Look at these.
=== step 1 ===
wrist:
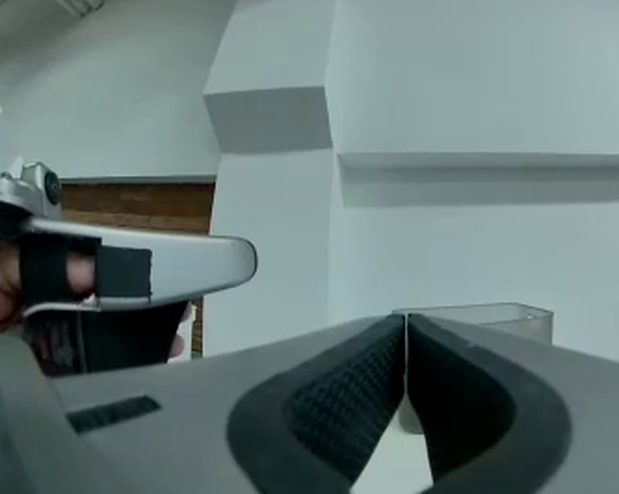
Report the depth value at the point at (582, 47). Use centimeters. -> 59.9 cm
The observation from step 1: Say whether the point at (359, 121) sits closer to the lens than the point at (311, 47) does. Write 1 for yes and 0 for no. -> 0
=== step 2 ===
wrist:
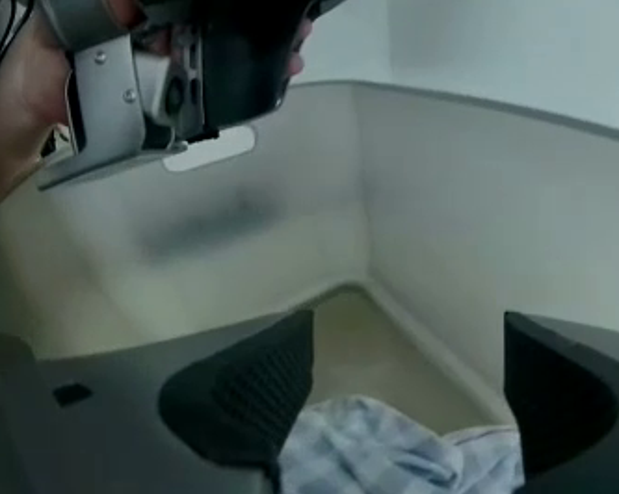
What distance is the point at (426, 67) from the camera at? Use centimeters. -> 33.5 cm
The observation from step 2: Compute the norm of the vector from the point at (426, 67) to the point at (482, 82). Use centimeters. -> 10.8 cm
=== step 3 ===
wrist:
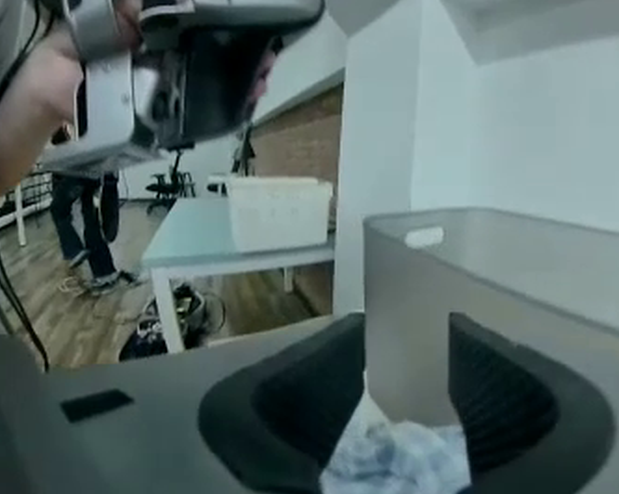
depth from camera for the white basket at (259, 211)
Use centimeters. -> 91.3 cm
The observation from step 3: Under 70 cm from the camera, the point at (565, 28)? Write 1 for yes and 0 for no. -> 1
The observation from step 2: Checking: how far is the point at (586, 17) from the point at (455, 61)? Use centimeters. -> 18.2 cm
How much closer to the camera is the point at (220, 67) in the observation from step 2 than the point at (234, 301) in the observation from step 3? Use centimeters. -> 183.5 cm
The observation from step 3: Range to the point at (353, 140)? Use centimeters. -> 76.8 cm
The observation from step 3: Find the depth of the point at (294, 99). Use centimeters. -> 164.2 cm
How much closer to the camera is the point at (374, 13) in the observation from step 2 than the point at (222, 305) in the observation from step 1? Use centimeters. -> 55.9 cm
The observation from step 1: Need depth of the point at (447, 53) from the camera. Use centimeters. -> 78.0 cm
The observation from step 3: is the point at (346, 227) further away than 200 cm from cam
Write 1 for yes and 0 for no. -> 0
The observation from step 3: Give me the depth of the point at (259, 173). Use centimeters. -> 338.5 cm
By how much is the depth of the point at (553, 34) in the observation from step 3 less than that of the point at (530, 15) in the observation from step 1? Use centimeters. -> 37.8 cm
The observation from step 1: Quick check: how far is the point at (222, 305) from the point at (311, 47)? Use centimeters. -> 81.5 cm
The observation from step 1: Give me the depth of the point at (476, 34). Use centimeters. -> 74.9 cm
